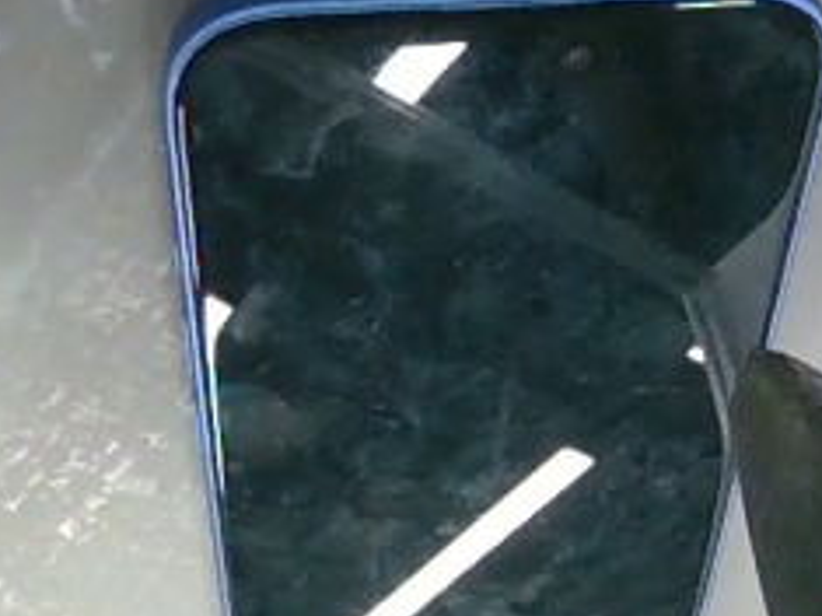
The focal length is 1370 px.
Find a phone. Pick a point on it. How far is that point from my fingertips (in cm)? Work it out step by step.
Where the fingertips would meet: pixel (334, 388), depth: about 14.9 cm
Phone: pixel (484, 369), depth: about 16.8 cm
Ahead = object depth - fingertip depth = 16.8 - 14.9 = 1.9 cm
Right of the fingertips: about 1.8 cm
Down from the fingertips: about 0.0 cm
Straight-line distance = sqrt(ahead^2 + right^2 + down^2) = sqrt(1.9^2 + 1.8^2 + 0.0^2) = 2.6 cm
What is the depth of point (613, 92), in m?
0.144
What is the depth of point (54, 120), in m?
0.151
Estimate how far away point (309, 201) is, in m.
0.150
